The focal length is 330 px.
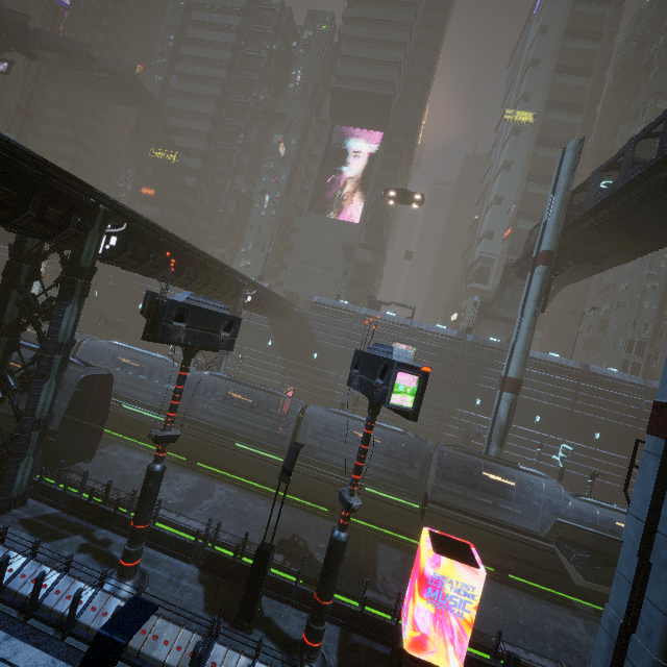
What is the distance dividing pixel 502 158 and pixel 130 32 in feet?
240

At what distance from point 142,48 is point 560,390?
93.1 m

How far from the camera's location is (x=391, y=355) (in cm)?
924

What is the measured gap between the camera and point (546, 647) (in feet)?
47.8

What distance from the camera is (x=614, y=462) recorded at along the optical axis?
108 feet

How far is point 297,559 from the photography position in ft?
52.1

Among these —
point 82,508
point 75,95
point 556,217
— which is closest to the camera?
point 82,508

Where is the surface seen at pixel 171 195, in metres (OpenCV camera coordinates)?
(-25.85, -22.02, 53.19)

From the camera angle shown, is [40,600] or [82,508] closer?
[40,600]

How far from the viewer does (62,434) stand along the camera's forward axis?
15445mm

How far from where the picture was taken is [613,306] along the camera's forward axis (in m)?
50.6

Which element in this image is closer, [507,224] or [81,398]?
[81,398]

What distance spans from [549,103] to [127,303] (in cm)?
6899

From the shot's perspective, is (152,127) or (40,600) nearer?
(40,600)

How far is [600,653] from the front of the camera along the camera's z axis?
1016 centimetres

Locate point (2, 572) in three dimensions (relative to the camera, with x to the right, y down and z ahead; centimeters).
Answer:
(-903, 653, 910)

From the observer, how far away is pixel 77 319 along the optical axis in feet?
43.2

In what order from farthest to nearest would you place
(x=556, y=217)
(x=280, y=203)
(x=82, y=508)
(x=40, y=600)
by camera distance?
(x=280, y=203) → (x=556, y=217) → (x=82, y=508) → (x=40, y=600)

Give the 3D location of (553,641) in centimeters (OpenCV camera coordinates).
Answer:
(996, 1391, 1506)

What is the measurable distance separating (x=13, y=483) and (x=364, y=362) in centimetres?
1377

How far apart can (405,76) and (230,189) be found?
3331 cm

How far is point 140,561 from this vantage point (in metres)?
11.9

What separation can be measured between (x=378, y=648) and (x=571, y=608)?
45.9ft
